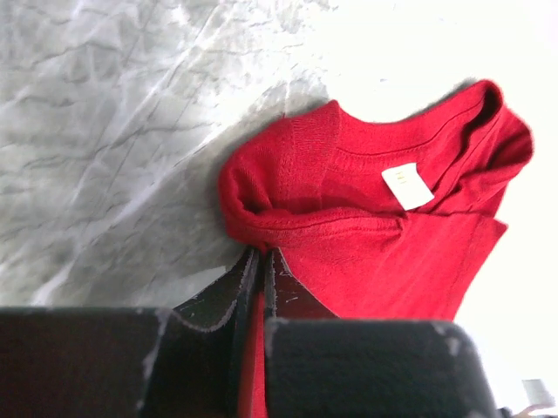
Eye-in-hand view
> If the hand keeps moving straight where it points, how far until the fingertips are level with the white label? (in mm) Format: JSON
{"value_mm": 61}
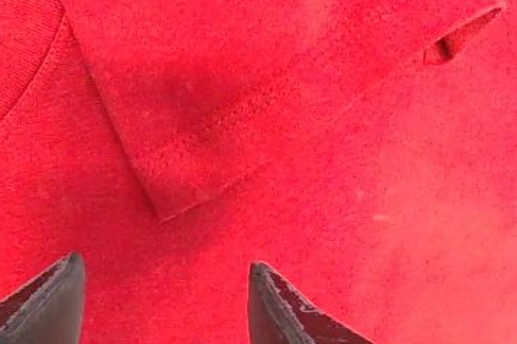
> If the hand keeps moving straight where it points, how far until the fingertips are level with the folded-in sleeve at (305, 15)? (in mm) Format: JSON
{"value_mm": 93}
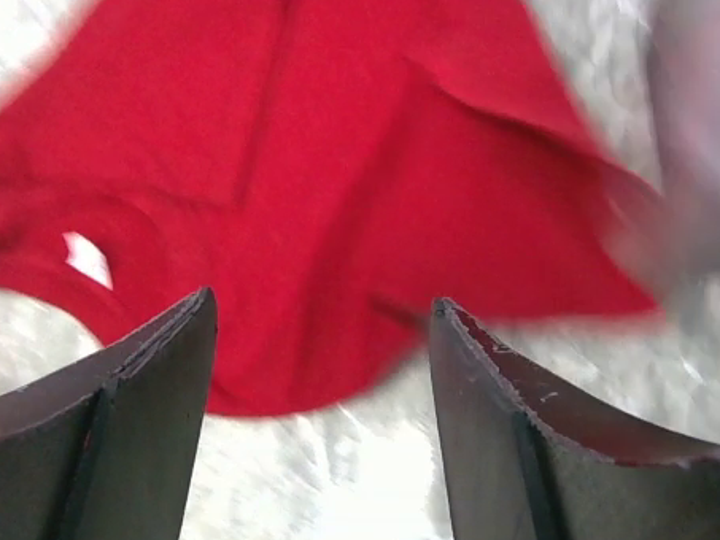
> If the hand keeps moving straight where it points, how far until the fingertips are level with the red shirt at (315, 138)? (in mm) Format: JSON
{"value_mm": 198}
